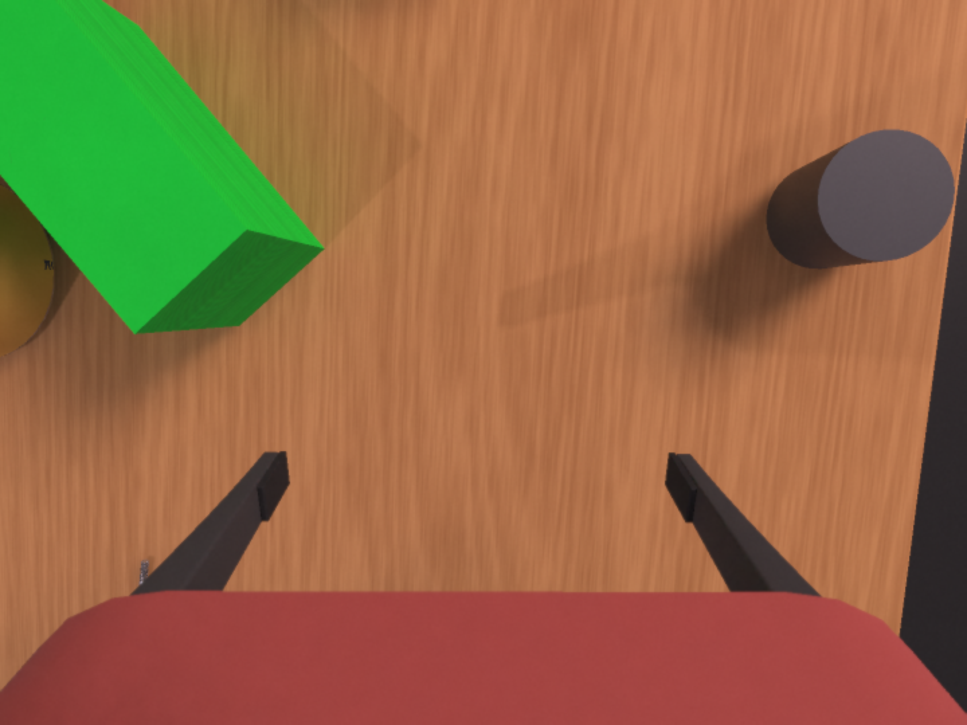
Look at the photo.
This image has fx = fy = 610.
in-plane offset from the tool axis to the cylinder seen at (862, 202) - Right by 4.4 inches / up by 2.5 inches
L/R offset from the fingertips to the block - Left by 3.8 inches
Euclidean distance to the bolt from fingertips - 6.9 inches
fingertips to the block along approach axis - 1.6 inches
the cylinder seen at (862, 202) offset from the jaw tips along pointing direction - 1.5 inches
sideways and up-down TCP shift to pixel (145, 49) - Left by 4.7 inches / up by 4.4 inches
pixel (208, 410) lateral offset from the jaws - Left by 4.3 inches
